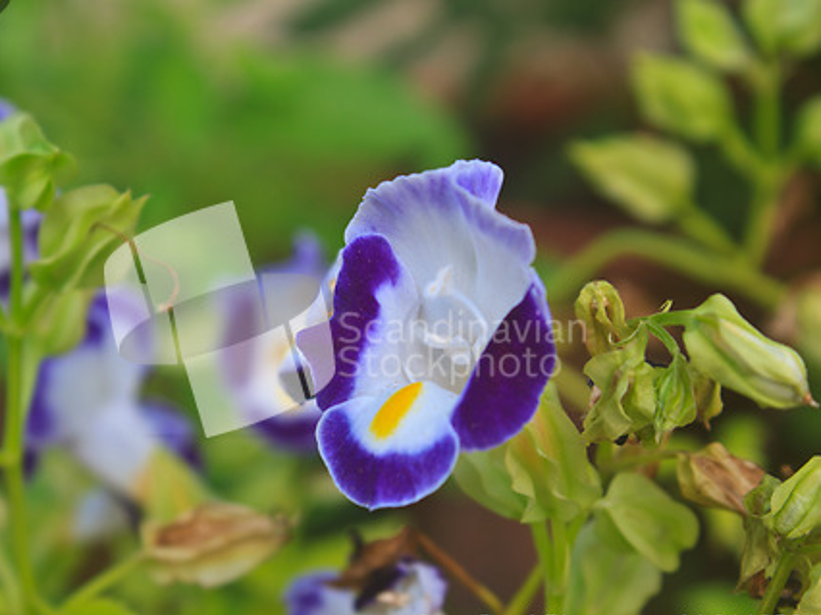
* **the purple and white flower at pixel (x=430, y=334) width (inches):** 0.8
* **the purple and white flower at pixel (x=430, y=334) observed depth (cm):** 16.6
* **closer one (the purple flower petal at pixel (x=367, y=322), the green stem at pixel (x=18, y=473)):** purple flower petal
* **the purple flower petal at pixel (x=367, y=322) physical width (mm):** 9
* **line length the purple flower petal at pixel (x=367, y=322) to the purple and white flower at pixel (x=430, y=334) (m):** 0.006
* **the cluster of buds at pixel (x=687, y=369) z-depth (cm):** 15.7
